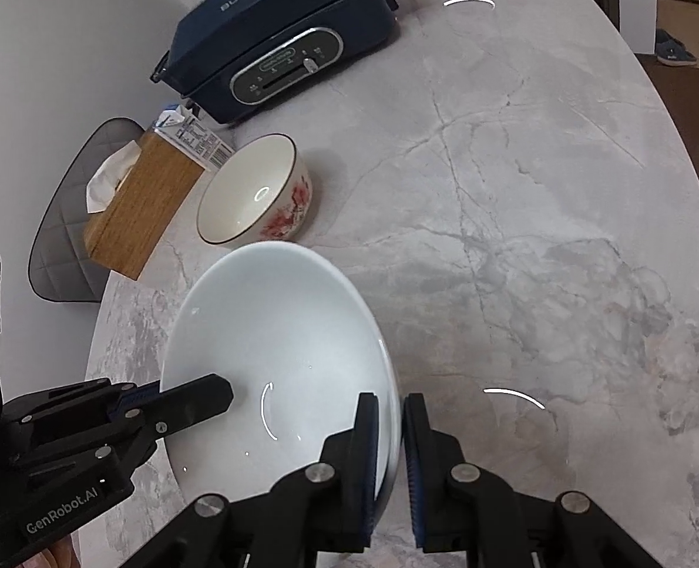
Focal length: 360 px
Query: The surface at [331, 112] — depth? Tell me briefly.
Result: Roughly 39.3 cm from the viewpoint.
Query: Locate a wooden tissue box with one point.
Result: [143, 205]
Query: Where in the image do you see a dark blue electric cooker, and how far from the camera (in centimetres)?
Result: [286, 52], 37.6 cm
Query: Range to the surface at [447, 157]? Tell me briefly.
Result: About 28.8 cm from the camera.
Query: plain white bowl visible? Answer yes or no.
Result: Yes.
